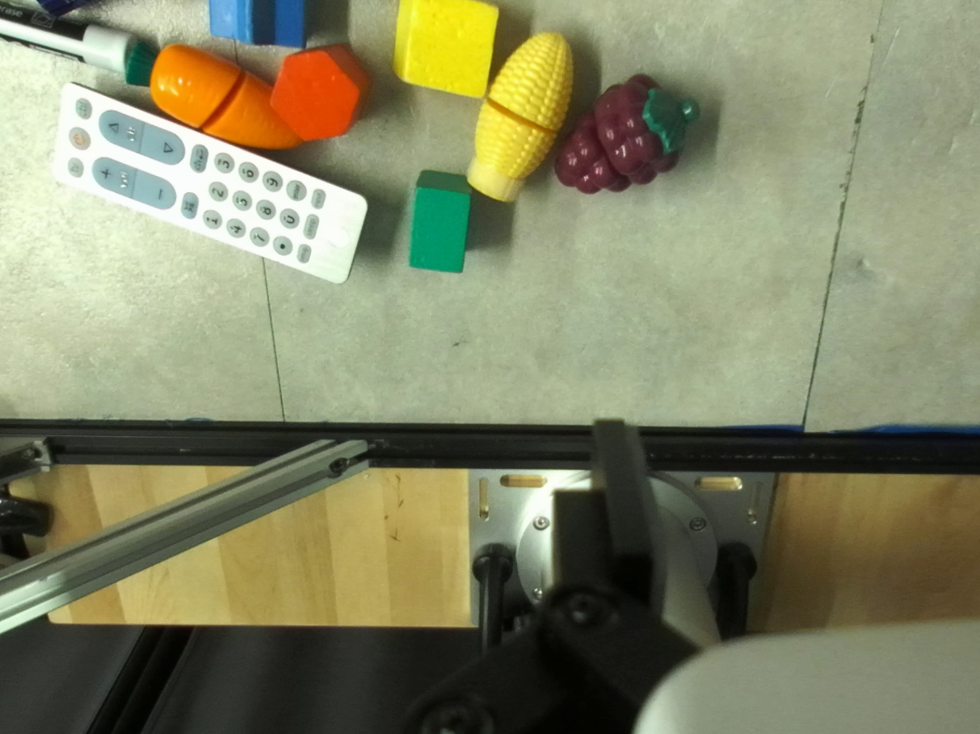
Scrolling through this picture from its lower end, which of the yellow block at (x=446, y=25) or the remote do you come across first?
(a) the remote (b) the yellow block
(a)
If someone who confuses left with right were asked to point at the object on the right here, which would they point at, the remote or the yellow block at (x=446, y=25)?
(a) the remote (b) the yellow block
(a)
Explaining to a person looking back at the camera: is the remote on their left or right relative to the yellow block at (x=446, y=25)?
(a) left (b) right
(b)
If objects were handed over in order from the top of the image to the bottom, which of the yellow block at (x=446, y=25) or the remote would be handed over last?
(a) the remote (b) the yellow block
(a)
